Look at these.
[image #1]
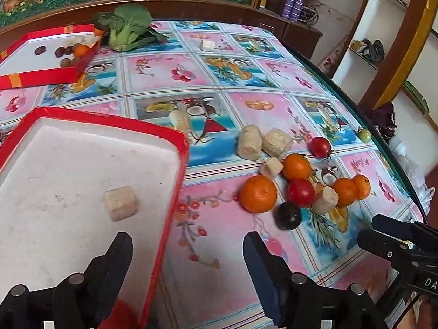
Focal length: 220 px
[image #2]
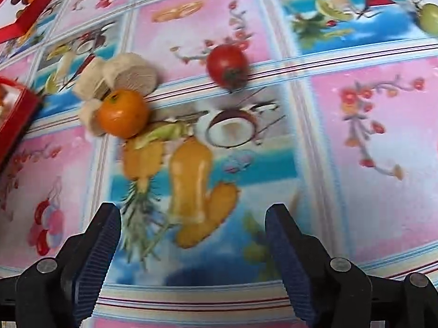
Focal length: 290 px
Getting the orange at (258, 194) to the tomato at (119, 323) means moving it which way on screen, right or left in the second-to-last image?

left

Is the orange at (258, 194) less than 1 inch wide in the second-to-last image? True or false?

False

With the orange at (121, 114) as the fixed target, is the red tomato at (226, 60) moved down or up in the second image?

down

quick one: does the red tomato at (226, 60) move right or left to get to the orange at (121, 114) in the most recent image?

left

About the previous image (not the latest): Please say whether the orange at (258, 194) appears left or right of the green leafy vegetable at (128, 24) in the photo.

right

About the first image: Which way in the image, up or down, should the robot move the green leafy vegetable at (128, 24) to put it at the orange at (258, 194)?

down

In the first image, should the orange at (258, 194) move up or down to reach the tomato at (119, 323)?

down

